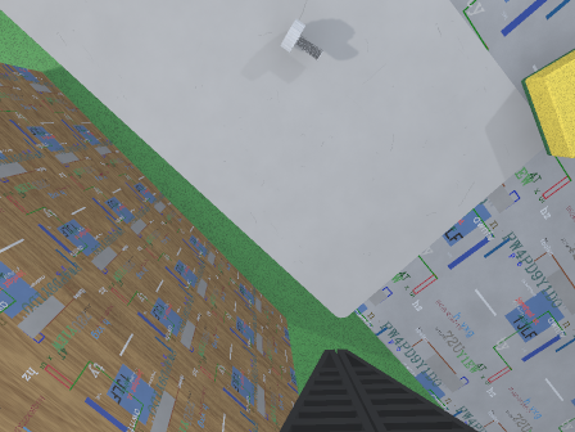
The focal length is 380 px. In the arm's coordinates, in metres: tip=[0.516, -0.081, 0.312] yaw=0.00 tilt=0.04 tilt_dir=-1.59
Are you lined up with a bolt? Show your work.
Bolt: at (300, 41)
Going straight down, the gripper lands at: (280, 201)
Gap right in the picture: about 0.020 m
Gap up in the picture: about 0.168 m
Picture right, in the arm's axes = (cos(yaw), sin(yaw)) = (cos(0.00), sin(0.00)) = (1.000, 0.000)
Picture up, in the arm's axes = (-sin(yaw), cos(yaw)) = (0.000, 1.000)
Move = gap right * picture right + gap up * picture up = 0.020 * (1.000, 0.000) + 0.168 * (0.000, 1.000) = (0.020, 0.168) m
Target = tip + move = (0.516, -0.081) + (0.020, 0.168) = (0.536, 0.087) m
Distance to move = sqrt(0.020^2 + 0.168^2) = 0.169 m
Lined up (within 0.02 m)? 0.169 >= 0.02, so no
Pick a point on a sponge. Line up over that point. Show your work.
Sponge: at (558, 103)
Going straight down, the gripper lands at: (280, 201)
Gap right in the picture: about 0.281 m
Gap up in the picture: about 0.103 m
Picture right, in the arm's axes = (cos(yaw), sin(yaw)) = (cos(0.00), sin(0.00)) = (1.000, 0.000)
Picture up, in the arm's axes = (-sin(yaw), cos(yaw)) = (0.000, 1.000)
Move = gap right * picture right + gap up * picture up = 0.281 * (1.000, 0.000) + 0.103 * (0.000, 1.000) = (0.281, 0.103) m
Target = tip + move = (0.516, -0.081) + (0.281, 0.103) = (0.797, 0.022) m
Distance to move = sqrt(0.281^2 + 0.103^2) = 0.299 m
Already lined up (within 0.02 m)? 0.299 >= 0.02, so no
